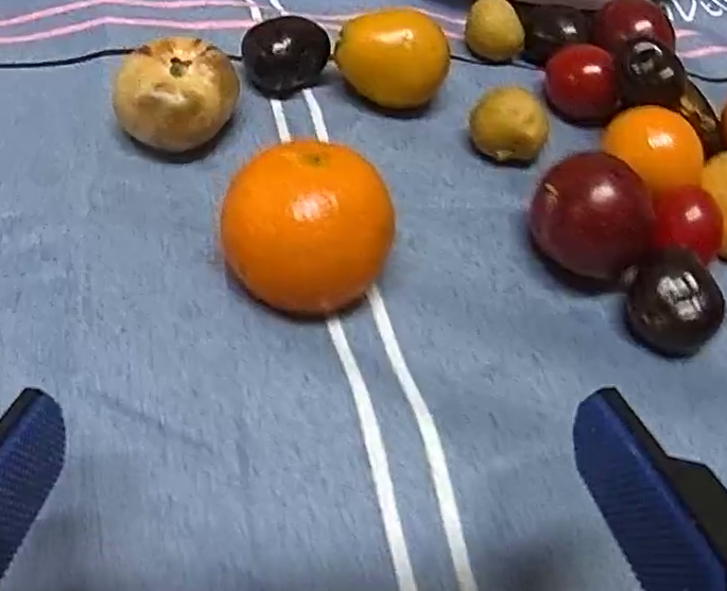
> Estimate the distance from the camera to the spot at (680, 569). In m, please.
0.075
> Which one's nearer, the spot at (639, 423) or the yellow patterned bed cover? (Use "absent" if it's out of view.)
absent
